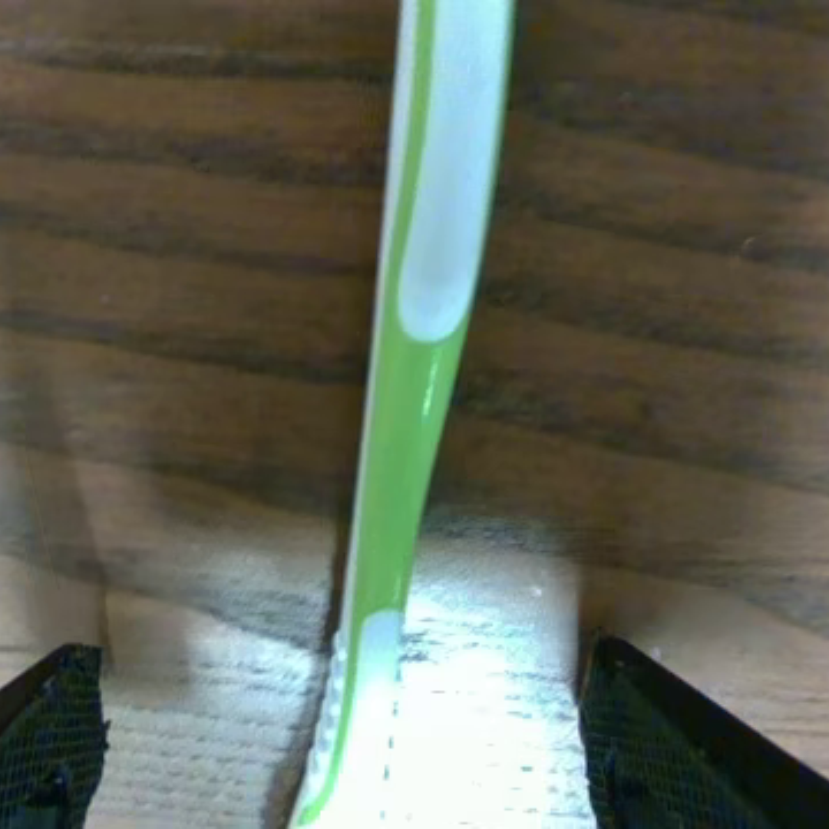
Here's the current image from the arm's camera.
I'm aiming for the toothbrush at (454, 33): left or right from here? Right
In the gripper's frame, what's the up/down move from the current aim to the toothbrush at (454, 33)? 7.4 cm up
